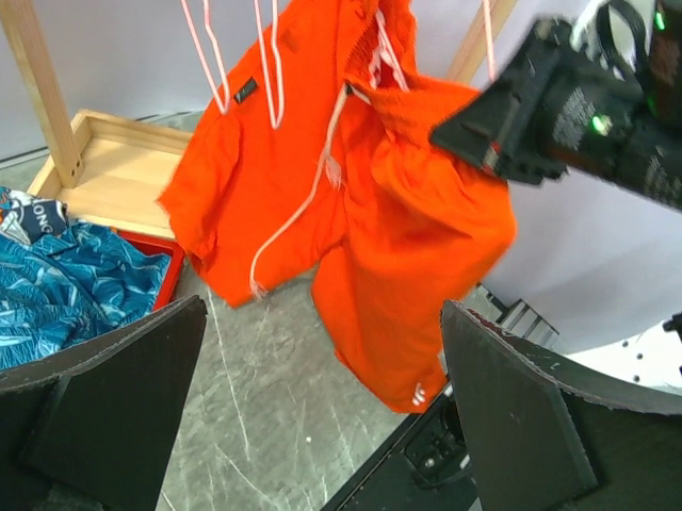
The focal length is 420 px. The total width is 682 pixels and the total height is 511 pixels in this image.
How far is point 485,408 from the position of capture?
0.345 feet

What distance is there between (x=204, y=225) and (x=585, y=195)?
0.562 metres

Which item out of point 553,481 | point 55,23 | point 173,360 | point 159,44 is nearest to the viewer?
point 553,481

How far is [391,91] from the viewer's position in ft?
1.209

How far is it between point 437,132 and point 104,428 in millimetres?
317

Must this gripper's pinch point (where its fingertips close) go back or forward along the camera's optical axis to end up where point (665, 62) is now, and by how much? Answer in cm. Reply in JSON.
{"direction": "forward", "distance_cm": 2.3}

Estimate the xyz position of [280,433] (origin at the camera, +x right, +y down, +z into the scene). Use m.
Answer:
(-0.079, 0.236, 0.558)

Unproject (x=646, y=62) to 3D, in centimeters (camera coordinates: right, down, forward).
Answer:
(13.7, -8.8, 18.5)

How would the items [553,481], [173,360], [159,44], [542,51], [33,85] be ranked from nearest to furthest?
[553,481] < [173,360] < [542,51] < [33,85] < [159,44]

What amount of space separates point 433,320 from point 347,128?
0.784ft

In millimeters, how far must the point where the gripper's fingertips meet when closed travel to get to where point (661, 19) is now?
176

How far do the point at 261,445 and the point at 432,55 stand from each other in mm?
658

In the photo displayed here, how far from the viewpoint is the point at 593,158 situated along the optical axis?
0.238 meters

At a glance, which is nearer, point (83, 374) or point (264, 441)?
point (83, 374)

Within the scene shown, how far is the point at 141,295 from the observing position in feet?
1.960

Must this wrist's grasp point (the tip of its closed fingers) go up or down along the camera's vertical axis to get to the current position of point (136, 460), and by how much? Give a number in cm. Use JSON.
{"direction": "down", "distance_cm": 3.2}

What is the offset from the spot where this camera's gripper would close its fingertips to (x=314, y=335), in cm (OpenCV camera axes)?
(-3.3, 10.3, 50.2)

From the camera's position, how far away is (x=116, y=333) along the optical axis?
0.104m

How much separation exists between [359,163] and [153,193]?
41.0 cm

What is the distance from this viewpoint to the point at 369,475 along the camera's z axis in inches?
21.98

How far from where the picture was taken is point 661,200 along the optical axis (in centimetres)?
22.0

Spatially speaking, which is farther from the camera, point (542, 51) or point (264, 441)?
point (264, 441)

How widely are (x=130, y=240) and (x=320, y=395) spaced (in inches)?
13.54

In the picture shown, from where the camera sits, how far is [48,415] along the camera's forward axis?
0.230 ft

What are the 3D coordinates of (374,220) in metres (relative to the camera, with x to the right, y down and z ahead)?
(0.038, -0.041, 0.456)

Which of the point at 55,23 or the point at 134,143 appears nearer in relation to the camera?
the point at 55,23

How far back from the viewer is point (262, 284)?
2.066 feet
